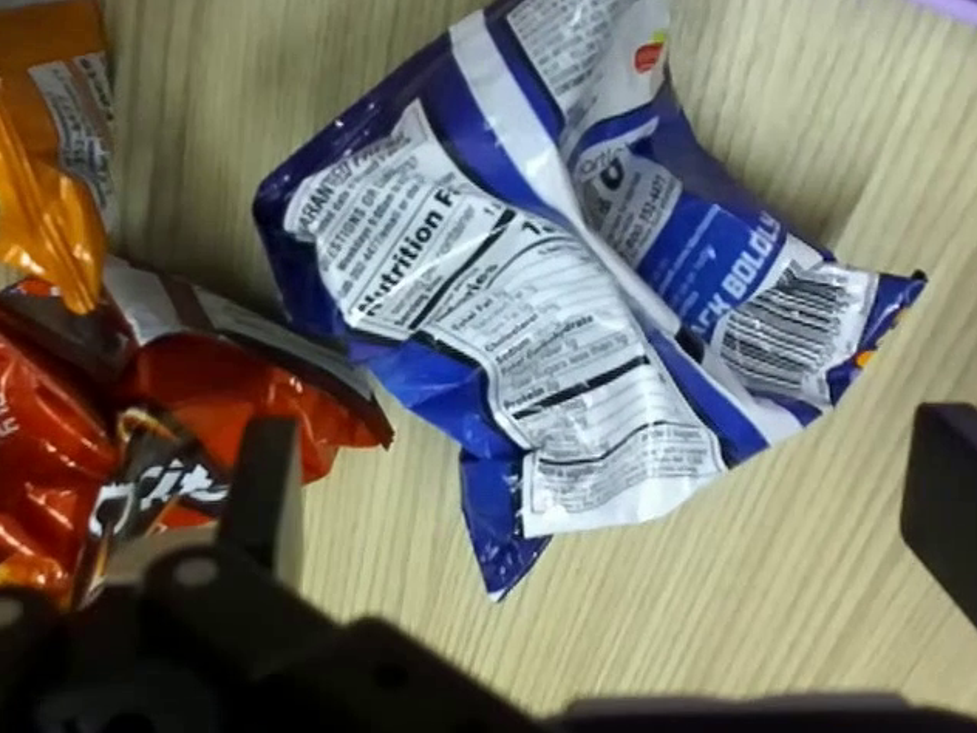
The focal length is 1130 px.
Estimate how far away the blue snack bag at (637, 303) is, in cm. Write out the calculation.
Real span ≈ 11.0 cm
Edges: (443, 36), (749, 456)
Apparent span = √((749 - 443)² + (456 - 36)²) = 520 px
Distance from the camera = focal length × real span / apparent span = 1130 × 11.0 / 520 = 23.9 cm
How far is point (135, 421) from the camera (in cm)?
23.9
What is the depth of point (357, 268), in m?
0.233
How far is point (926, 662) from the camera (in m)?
0.360
